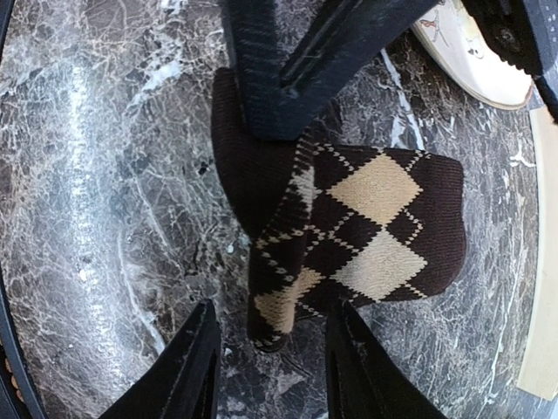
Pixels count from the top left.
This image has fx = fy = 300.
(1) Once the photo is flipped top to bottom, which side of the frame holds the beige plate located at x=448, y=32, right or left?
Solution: right
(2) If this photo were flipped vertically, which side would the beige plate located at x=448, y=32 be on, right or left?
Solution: right
